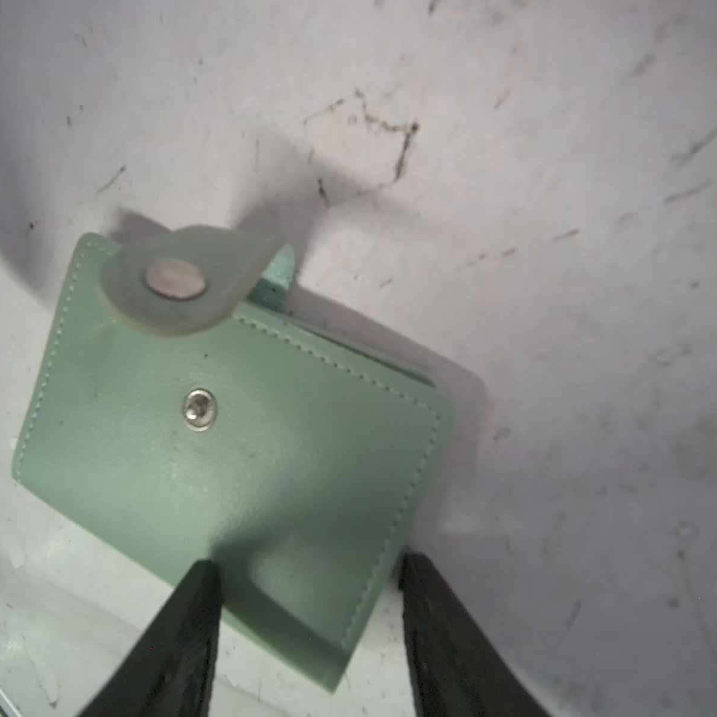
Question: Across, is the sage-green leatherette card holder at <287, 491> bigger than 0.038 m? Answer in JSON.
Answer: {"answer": true}

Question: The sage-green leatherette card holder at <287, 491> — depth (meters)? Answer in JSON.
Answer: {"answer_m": 0.091}

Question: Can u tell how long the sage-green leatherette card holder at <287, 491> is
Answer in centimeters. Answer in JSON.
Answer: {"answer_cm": 10.3}

